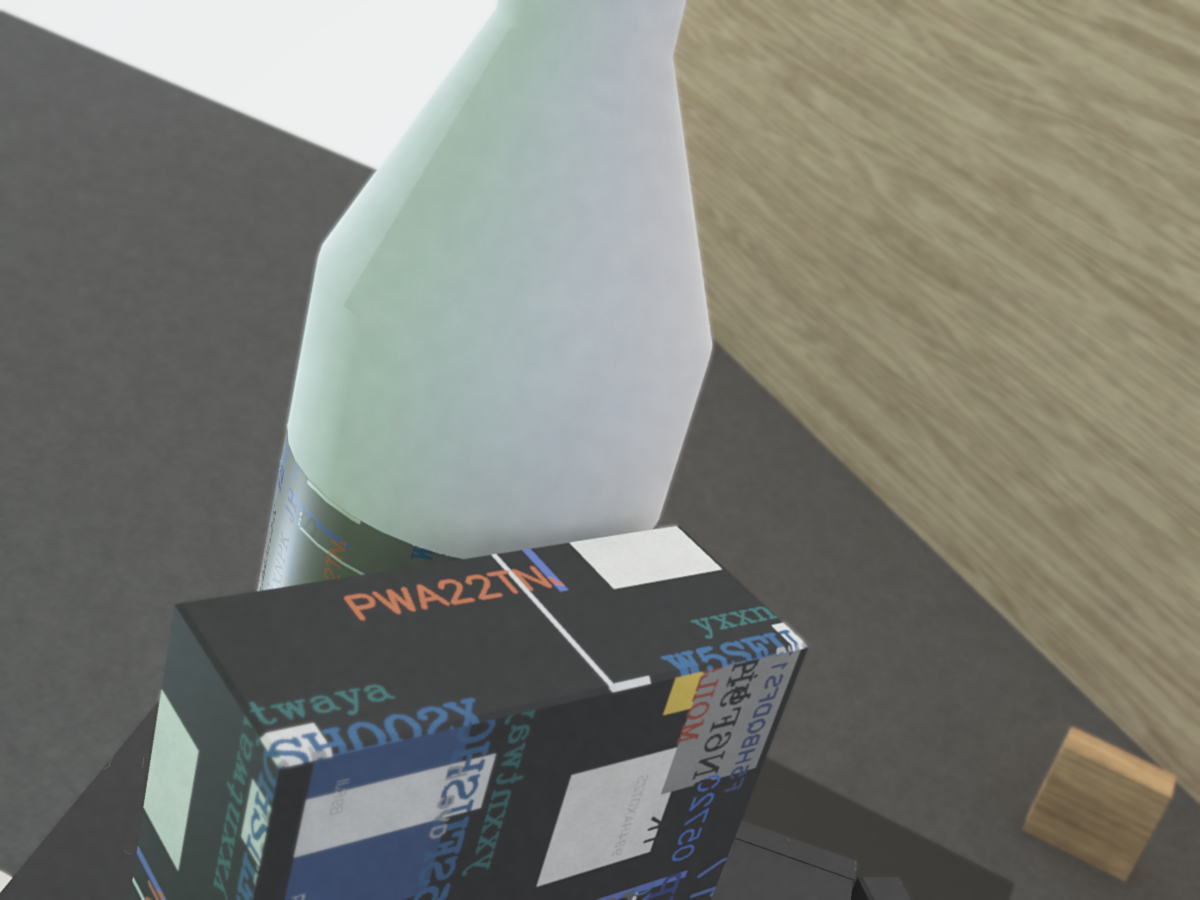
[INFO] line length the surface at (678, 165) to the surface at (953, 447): 3714 millimeters
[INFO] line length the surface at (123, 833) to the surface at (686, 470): 3604 millimeters
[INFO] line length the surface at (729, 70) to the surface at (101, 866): 4476 millimeters
